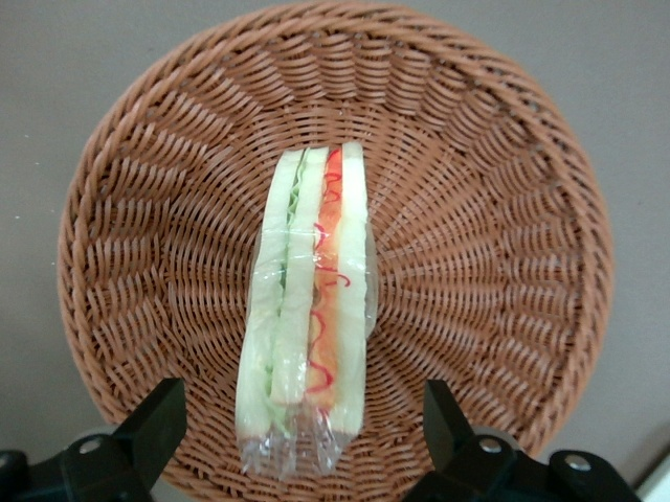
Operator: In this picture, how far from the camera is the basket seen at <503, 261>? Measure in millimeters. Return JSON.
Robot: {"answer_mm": 252}
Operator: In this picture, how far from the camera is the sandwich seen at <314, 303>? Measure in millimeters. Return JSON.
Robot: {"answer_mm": 165}
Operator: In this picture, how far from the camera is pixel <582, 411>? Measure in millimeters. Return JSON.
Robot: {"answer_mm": 286}
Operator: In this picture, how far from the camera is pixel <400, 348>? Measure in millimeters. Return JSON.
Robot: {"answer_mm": 267}
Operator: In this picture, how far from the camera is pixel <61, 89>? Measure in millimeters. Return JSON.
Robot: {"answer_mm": 251}
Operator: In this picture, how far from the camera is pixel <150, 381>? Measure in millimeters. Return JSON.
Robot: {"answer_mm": 248}
